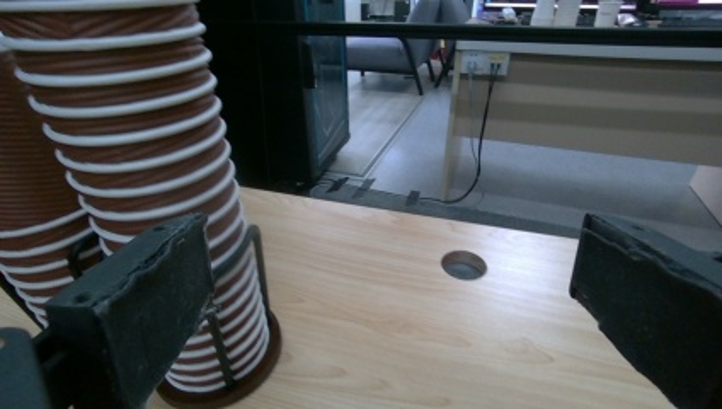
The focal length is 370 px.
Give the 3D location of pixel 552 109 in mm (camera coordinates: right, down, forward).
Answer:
(739, -362, 1415)

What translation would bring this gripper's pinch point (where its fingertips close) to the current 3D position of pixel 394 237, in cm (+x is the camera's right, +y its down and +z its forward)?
(3.3, 3.5, 34.7)

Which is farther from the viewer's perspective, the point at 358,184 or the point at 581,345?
the point at 358,184

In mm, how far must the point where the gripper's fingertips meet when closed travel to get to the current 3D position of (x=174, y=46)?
141

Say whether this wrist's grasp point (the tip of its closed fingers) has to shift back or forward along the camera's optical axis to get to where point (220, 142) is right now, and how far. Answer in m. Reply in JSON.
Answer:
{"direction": "forward", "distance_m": 0.107}

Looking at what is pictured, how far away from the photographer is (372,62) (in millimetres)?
3352

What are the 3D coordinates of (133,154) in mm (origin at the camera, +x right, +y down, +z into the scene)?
(-111, -24, 180)

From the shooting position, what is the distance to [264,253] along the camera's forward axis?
0.439 m

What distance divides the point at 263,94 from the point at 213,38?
0.277 metres

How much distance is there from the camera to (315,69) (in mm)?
1625

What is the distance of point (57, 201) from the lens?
23.1 centimetres

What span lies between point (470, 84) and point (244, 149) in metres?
0.965

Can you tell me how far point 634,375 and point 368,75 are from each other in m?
4.050

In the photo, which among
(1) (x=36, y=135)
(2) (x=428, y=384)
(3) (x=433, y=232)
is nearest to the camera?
(1) (x=36, y=135)

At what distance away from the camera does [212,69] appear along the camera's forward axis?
1.391m

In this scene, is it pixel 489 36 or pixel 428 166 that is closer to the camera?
pixel 489 36

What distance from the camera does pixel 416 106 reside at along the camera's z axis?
3085 mm

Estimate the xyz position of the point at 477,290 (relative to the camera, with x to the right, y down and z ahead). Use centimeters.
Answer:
(12.0, 8.9, 37.8)

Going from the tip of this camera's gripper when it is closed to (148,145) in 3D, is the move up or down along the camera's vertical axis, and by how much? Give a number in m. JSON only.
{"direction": "up", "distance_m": 0.035}

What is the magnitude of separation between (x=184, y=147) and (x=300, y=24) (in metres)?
1.147

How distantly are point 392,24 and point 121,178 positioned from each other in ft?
3.461

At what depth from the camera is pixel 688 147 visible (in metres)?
1.317

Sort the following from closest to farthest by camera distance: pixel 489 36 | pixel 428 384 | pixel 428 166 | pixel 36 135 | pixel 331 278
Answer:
1. pixel 36 135
2. pixel 428 384
3. pixel 331 278
4. pixel 489 36
5. pixel 428 166

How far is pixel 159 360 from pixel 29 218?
229mm

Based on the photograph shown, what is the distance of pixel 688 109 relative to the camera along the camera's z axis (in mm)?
1264

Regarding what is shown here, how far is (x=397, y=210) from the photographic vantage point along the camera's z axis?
1728 millimetres

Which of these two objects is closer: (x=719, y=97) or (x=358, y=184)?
(x=719, y=97)
